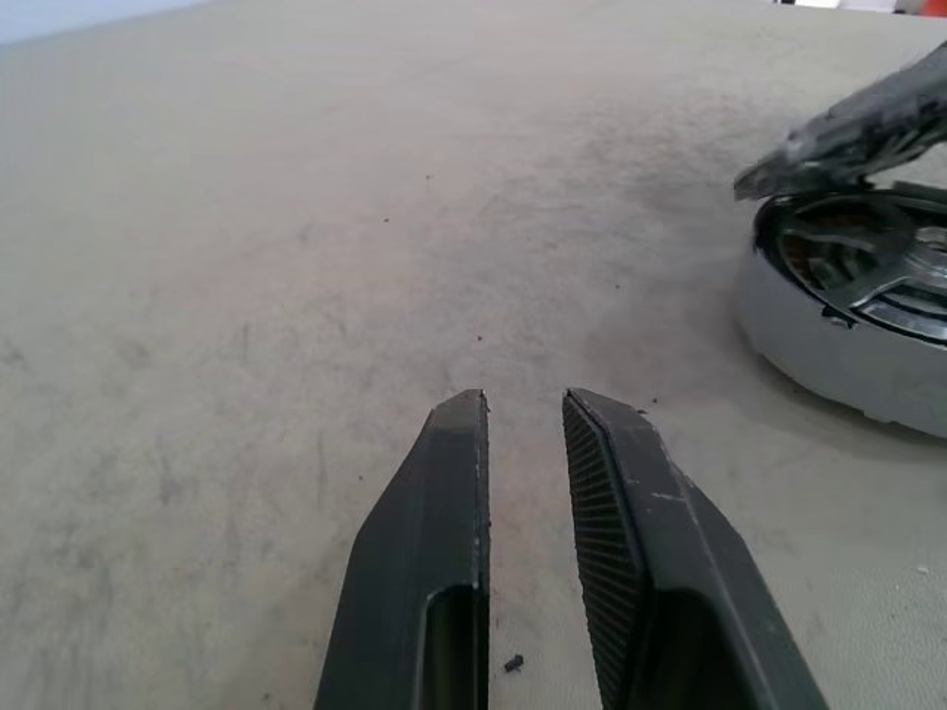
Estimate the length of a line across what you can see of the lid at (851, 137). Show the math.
Actual size ≈ 2.3 cm
Edge pixels: (833, 105), (871, 174)
Apparent size = √((871 − 833)² + (174 − 105)²) = 79 px
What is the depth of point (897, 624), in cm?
11.1
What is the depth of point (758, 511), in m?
0.13
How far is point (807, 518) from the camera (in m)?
0.13
